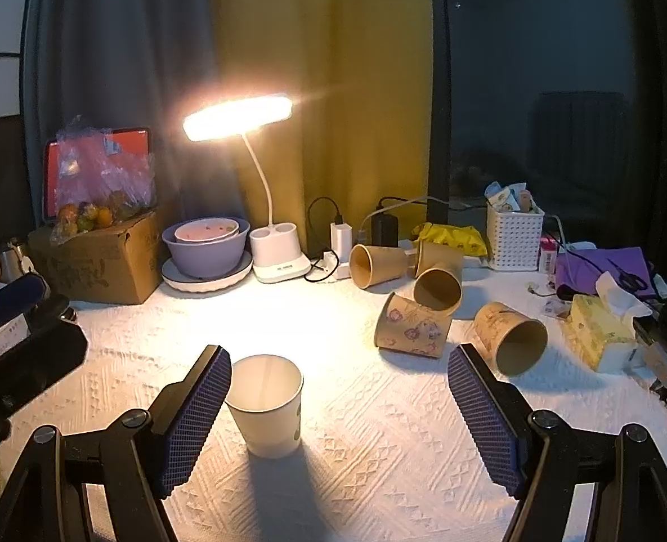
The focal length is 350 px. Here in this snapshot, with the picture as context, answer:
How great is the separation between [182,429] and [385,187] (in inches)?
23.74

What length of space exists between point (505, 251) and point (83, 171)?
0.819 metres

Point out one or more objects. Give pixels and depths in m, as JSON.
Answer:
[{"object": "lit desk lamp", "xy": [242, 111], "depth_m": 0.431}, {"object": "tissue box", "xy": [596, 337], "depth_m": 0.332}, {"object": "cardboard box", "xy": [102, 257], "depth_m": 0.481}, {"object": "white basket", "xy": [513, 236], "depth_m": 0.576}]

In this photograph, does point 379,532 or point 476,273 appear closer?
point 379,532

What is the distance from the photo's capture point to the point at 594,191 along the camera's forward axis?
80.6cm

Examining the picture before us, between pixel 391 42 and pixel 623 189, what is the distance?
0.921m

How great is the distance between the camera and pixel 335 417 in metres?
0.333

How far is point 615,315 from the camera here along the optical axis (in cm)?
34.4

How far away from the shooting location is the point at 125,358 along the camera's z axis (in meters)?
0.401

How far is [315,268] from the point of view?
660mm

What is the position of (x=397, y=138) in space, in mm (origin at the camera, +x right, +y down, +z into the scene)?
(115, -237, 582)

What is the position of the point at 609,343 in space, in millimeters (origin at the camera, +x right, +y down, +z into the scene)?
(328, 91, 311)

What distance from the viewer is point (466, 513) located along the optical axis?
0.217m

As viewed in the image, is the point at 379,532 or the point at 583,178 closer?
the point at 379,532

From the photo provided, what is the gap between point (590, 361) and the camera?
13.33 inches

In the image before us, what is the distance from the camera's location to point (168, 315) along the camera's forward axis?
504mm

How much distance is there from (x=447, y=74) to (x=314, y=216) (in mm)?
402
